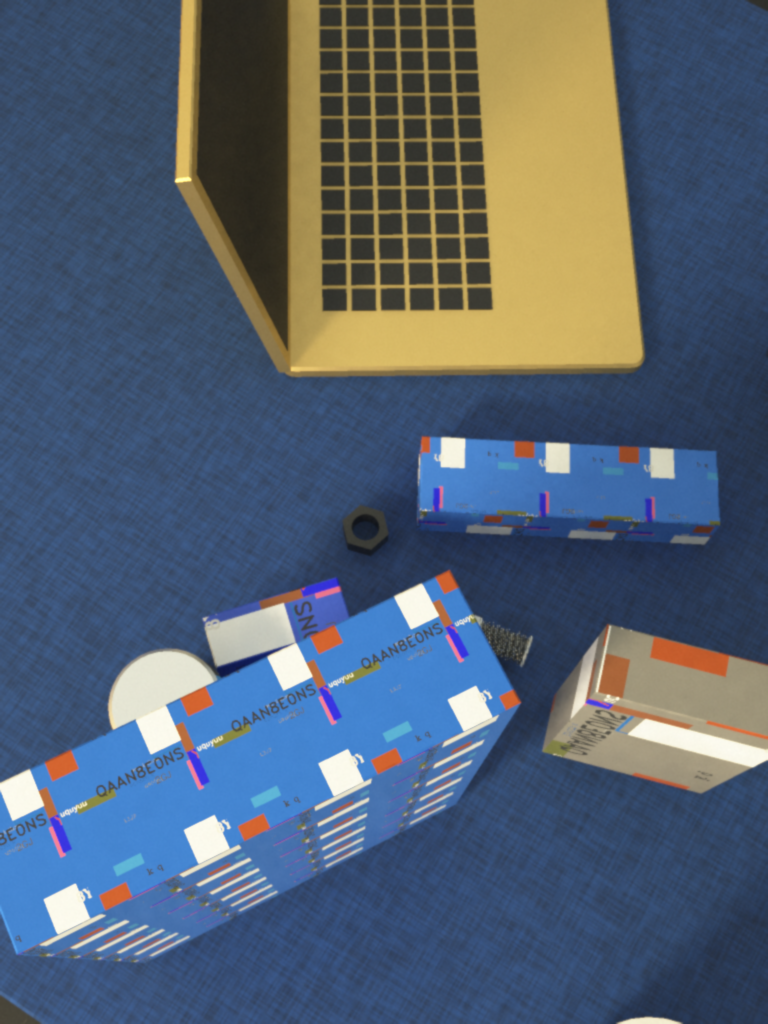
Find the distance between the laptop @ column 414, row 182 and the camera.
(A) 46.7 cm
(B) 86.3 cm
(B) 86.3 cm
Find the distance between the box @ column 567, row 490 and the camera.
(A) 35.7 cm
(B) 76.4 cm
(C) 52.3 cm
(D) 111.7 cm
(B) 76.4 cm
Find the distance between the point at column 199, row 339 and the camera.
(A) 171.9 cm
(B) 354.9 cm
(C) 732.6 cm
(D) 83.3 cm
(D) 83.3 cm
Find the distance between the nut @ column 365, row 517 and the camera.
(A) 78.6 cm
(B) 144.2 cm
(A) 78.6 cm
Find the distance between the point at column 753, row 209 and the camera.
(A) 87.9 cm
(B) 55.6 cm
(A) 87.9 cm
Find the distance between the point at column 508, row 1021 and the camera.
(A) 69.7 cm
(B) 134.6 cm
(C) 260.2 cm
(D) 36.0 cm
(A) 69.7 cm
